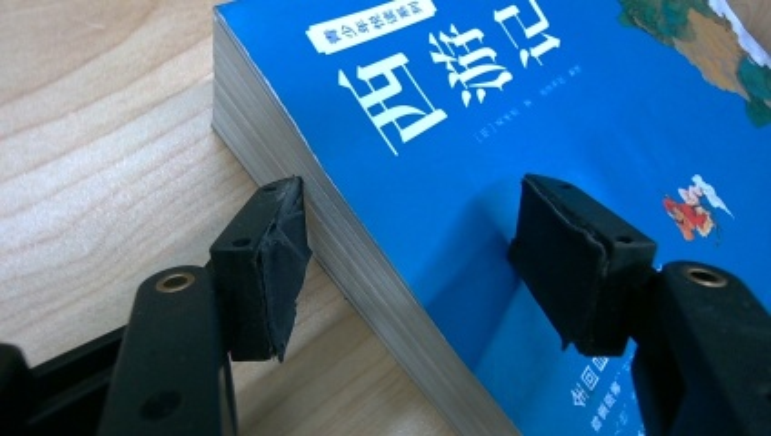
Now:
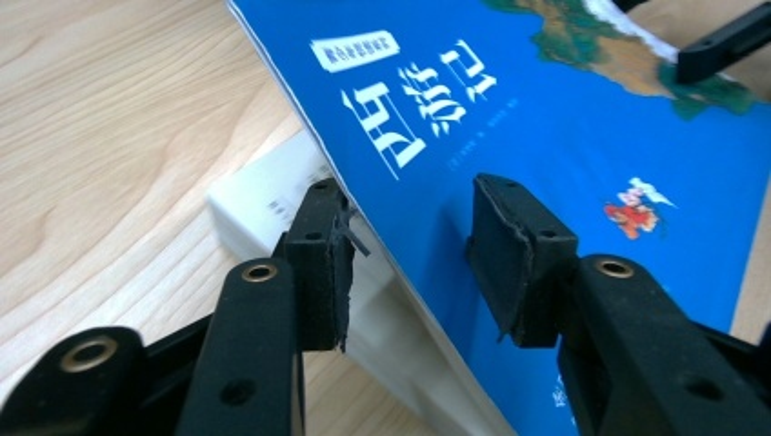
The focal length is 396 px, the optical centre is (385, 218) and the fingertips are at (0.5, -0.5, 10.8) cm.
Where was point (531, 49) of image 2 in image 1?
[612, 9]
